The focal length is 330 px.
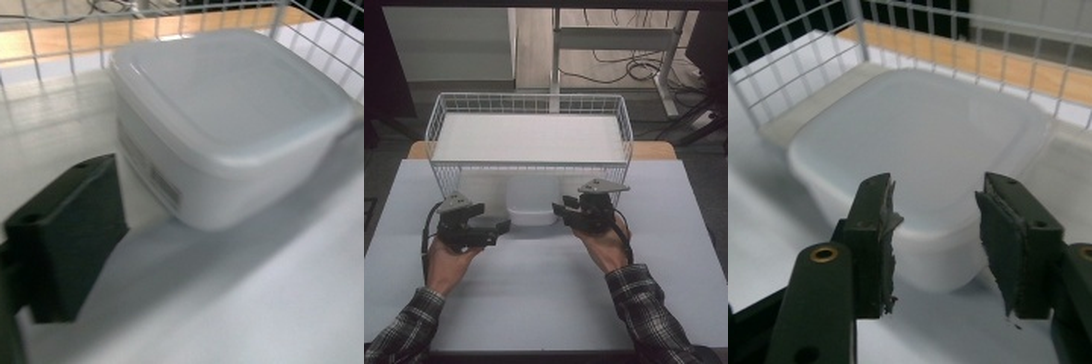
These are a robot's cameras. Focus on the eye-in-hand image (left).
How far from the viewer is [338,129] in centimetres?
17.1

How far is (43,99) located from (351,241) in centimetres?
24.3

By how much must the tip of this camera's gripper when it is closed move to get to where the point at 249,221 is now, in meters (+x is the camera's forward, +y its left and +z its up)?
(0.109, -0.019, -0.021)

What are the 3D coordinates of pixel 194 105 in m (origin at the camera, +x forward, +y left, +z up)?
(0.164, -0.007, 0.038)

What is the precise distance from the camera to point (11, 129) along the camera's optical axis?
0.23m

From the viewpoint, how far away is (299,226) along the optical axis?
8.70 inches

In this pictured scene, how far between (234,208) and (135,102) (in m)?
0.07

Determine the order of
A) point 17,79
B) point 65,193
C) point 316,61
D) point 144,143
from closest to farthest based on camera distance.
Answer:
point 65,193 → point 144,143 → point 17,79 → point 316,61

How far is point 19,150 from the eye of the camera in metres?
0.22

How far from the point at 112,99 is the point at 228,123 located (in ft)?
0.44

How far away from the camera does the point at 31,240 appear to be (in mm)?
70

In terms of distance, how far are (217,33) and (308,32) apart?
0.35 meters

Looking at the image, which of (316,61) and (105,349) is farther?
(316,61)

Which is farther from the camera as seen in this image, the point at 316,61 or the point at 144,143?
the point at 316,61

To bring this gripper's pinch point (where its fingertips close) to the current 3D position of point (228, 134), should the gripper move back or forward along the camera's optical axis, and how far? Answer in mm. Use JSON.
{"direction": "forward", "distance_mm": 42}

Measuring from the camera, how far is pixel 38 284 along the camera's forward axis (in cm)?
7.4

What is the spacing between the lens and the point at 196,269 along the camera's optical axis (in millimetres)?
193

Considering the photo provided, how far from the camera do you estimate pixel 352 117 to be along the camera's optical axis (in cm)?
17.7

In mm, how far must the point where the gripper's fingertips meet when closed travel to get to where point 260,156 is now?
39

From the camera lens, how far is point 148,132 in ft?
0.55

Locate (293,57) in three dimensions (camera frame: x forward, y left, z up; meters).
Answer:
(0.216, -0.076, 0.086)

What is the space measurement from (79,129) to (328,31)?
46.2 centimetres

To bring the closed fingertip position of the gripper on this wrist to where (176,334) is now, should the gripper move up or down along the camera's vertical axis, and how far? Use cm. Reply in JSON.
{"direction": "down", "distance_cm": 7.0}

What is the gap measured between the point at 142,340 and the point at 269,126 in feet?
0.40

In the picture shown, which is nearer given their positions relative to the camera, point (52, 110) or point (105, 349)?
point (105, 349)

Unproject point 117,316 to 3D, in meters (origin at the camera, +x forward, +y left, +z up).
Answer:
(0.171, 0.032, -0.067)

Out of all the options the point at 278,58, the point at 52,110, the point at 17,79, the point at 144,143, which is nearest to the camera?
the point at 144,143
